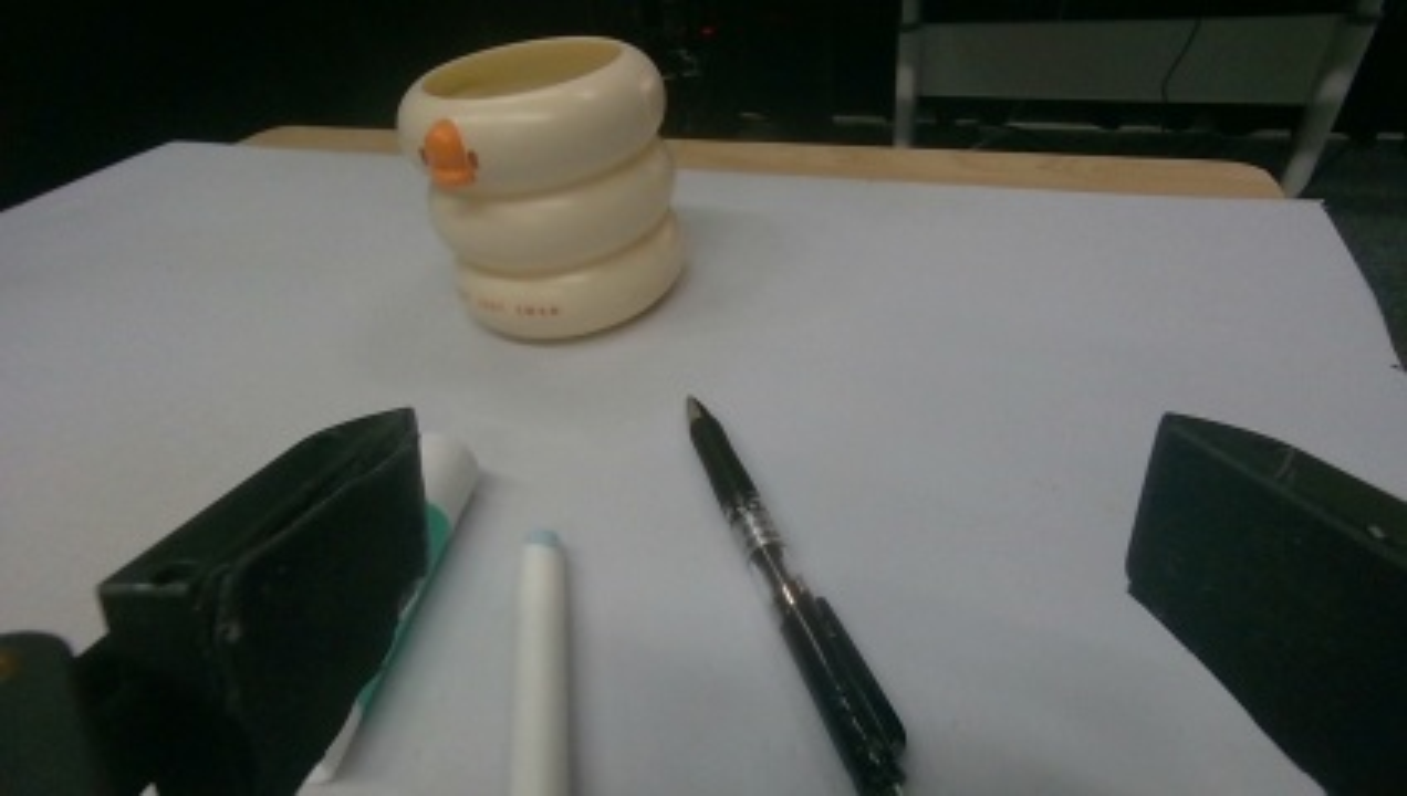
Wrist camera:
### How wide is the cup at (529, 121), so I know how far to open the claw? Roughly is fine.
~9 centimeters

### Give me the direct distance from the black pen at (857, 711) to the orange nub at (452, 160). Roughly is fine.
~21 centimeters

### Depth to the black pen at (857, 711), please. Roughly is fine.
~16 centimeters

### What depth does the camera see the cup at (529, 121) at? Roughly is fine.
~24 centimeters

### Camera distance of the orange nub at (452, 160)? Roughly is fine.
~25 centimeters

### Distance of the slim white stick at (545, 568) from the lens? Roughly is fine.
~20 centimeters

